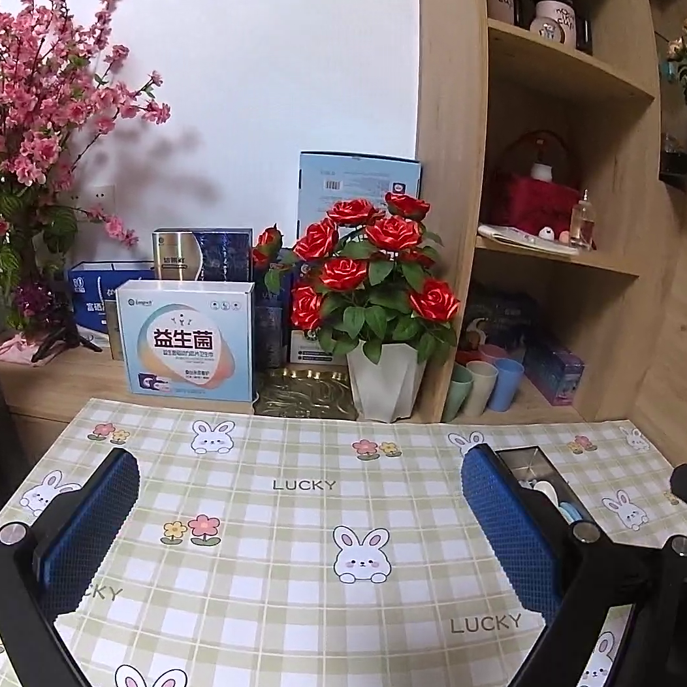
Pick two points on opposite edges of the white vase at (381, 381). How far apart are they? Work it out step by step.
Physical span ≈ 13.3 cm
Edges: (350, 381), (419, 383)
Span in the image = sqrt((419 - 350)^2 + (383 - 381)^2) = 69 px
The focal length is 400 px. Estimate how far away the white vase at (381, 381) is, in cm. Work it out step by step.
Depth = focal length * physical span / span in the image = 400 * 13.3 / 69 = 77.1 cm
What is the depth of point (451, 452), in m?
0.64
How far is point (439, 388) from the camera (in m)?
0.70
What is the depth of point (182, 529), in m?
0.47
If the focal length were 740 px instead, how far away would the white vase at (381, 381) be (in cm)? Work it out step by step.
Depth = focal length * physical span / span in the image = 740 * 13.3 / 69 = 142.6 cm
